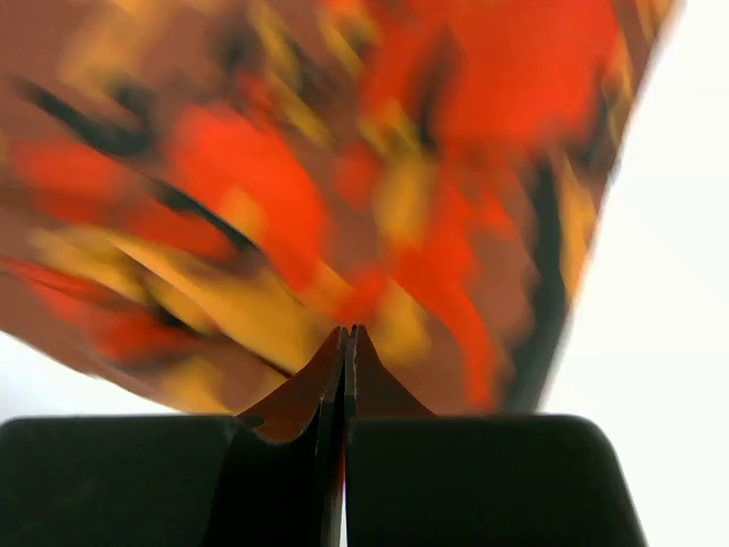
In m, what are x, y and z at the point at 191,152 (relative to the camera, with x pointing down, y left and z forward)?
(-0.065, 0.091, 0.234)

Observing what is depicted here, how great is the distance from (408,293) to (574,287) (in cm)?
8.5

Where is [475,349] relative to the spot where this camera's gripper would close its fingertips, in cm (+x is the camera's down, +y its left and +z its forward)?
(1.7, -5.9, 7.4)

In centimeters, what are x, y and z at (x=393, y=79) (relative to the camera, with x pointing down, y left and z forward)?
(-9.8, -1.3, 22.3)

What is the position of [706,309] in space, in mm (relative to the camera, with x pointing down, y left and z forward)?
(16, -169, 221)

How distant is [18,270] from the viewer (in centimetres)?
22.9

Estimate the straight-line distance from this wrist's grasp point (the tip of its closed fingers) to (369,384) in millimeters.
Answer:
57

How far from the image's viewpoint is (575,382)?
235mm

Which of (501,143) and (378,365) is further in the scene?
(501,143)

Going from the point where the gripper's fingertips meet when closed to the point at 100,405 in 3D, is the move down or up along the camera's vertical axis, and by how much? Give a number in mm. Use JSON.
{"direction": "down", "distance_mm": 64}

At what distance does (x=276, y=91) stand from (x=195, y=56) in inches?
1.87

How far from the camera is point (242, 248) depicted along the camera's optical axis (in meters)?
0.229

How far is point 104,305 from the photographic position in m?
0.229

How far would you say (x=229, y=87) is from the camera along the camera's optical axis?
231mm

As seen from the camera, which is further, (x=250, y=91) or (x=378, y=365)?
(x=250, y=91)

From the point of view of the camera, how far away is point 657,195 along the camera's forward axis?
0.722ft

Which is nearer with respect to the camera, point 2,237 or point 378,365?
point 378,365

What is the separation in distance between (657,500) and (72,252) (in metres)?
0.332

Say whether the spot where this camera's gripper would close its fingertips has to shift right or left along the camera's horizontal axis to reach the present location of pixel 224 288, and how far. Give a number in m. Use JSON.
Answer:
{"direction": "left", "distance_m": 0.065}

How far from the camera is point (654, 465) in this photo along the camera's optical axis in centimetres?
23.3

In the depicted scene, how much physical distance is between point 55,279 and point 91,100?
0.319 feet

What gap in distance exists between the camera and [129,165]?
238mm

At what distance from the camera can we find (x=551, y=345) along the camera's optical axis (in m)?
0.230

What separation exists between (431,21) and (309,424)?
0.686 feet

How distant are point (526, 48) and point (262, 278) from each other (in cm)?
16.7
